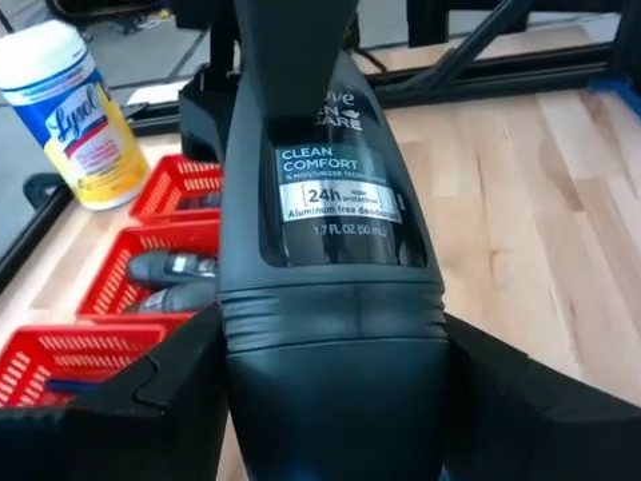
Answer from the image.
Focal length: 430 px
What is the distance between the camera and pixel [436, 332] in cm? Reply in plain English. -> That's 8.1 centimeters.
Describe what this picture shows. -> A gripper holds a dark grey deodorant bottle above a light wooden table, with red plastic baskets and a Lysol canister to the left.
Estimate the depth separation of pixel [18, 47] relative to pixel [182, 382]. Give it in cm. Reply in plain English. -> About 36.0 centimeters.
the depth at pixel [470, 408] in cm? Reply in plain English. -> 7.8 centimeters or so.
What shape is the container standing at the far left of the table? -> It is a cylinder.
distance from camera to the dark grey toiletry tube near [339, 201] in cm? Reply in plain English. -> Maybe 8.3 centimeters.
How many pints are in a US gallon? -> Eight pints
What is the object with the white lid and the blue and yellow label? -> It is a canister of Lysol wipes.
